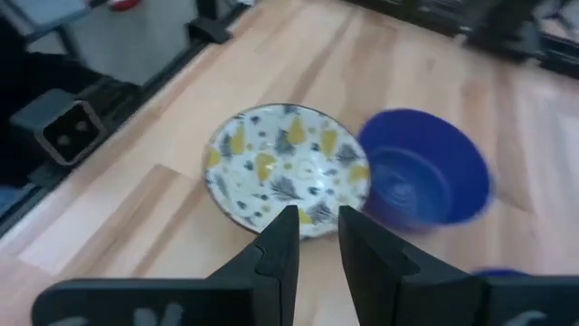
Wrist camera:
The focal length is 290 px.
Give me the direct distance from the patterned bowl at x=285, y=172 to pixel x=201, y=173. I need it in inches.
About 3.0 in
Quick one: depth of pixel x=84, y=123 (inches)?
About 9.4 in
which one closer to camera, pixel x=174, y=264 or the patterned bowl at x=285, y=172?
Pixel x=174, y=264
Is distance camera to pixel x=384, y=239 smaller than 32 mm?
Nope
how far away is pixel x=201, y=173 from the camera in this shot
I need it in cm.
About 26.6 cm
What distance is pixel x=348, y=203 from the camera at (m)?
About 0.213 m
